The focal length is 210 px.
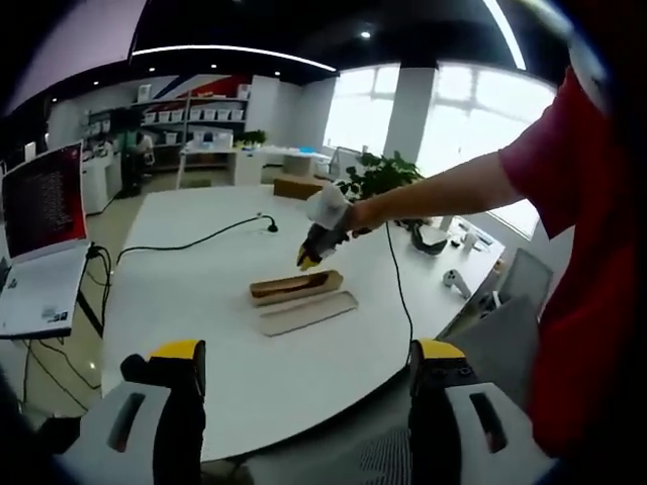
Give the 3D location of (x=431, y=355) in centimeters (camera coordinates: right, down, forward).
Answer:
(5.7, 5.5, 8.5)

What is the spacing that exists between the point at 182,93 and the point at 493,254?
677.7cm

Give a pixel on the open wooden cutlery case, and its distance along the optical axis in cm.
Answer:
(293, 286), 50.2 cm

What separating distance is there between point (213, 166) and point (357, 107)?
141.45 inches

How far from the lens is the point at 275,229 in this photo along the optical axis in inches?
29.28

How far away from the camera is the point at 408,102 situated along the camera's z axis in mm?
2426

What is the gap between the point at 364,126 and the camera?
342.2 centimetres

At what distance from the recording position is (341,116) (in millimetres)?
3911

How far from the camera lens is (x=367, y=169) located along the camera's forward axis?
3.569 ft

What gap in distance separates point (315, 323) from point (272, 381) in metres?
0.161

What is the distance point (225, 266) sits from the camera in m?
0.530

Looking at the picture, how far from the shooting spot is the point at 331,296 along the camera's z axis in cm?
50.7

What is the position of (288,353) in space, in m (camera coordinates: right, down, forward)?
(-0.051, 0.197, 0.351)

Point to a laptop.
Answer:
(40,223)

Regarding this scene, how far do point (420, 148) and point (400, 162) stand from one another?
196.1 centimetres

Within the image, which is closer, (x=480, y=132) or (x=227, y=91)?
(x=480, y=132)

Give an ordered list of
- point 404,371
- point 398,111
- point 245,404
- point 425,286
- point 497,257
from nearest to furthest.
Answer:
point 245,404 → point 404,371 → point 425,286 → point 497,257 → point 398,111

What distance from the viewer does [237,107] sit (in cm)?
455.5

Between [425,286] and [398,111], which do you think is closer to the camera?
[425,286]
